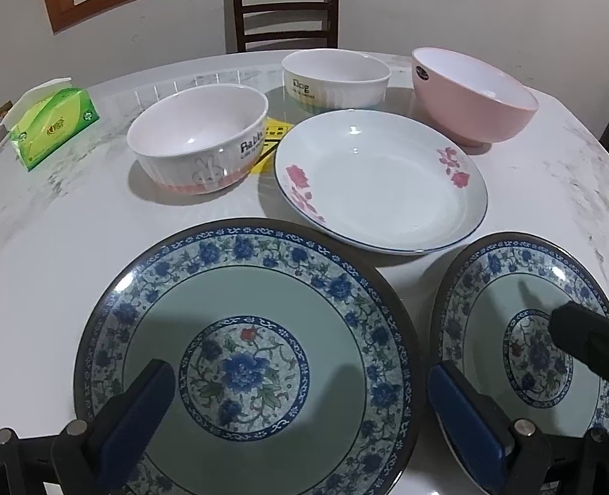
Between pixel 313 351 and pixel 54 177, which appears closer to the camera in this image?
pixel 313 351

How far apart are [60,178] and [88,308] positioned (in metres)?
0.215

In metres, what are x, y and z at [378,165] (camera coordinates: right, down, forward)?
(0.068, -0.077, 0.274)

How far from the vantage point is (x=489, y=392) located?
0.146 m

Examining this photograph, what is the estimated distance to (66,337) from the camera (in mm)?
168

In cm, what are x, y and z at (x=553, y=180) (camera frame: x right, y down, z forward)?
(31.3, -9.2, 28.8)

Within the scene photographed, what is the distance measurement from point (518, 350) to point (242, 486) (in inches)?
7.43

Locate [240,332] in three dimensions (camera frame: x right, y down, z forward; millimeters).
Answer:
(-37, 49, 172)

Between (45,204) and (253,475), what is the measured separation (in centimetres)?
34.2

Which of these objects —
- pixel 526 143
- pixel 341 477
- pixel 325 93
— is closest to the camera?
pixel 341 477

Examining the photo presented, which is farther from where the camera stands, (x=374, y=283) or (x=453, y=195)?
(x=453, y=195)

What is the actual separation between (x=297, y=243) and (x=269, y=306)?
0.043 m

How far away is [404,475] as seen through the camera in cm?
12.6

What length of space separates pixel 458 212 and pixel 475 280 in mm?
63

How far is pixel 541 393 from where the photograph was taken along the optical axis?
142mm

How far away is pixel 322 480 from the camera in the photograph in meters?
0.119

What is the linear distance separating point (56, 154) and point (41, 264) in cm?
21.8

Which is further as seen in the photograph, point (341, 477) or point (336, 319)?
point (336, 319)

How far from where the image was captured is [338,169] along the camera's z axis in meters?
0.267

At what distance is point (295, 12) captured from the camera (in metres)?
0.834

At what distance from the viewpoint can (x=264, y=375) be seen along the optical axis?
15.8 centimetres

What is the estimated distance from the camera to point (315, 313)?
178 mm

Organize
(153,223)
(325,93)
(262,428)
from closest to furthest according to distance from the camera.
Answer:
(262,428), (153,223), (325,93)
